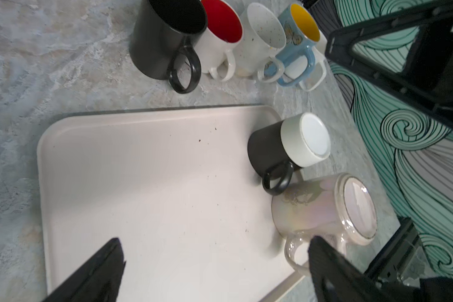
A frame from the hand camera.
Q: How far forward until the jaws are level with the blue mug? Use centimetres. Number only.
A: 34.2
Q: Compared with the jaws, is the tray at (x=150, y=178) on the left or the right?
A: left
Q: distance camera the handle at (x=281, y=186)
Use centimetres. Number only.
A: 29.5
Q: Is the blue mug on the gripper's right or left side?
A: right
